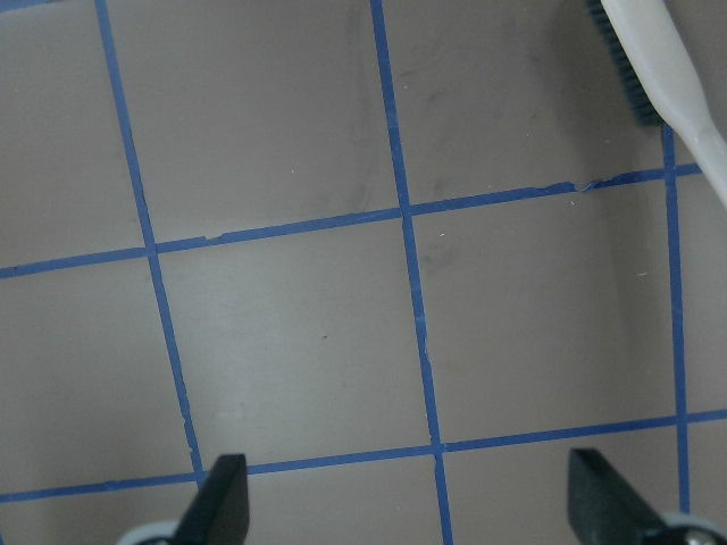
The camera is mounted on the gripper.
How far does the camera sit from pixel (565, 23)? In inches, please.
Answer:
Approximately 17.7 in.
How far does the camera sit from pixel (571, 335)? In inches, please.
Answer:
Approximately 19.6 in.
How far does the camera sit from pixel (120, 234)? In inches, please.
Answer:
Approximately 19.6 in.
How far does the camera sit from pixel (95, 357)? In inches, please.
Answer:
Approximately 20.6 in.
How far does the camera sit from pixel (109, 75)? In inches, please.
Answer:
Approximately 18.6 in.
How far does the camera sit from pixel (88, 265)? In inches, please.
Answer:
Approximately 19.9 in.
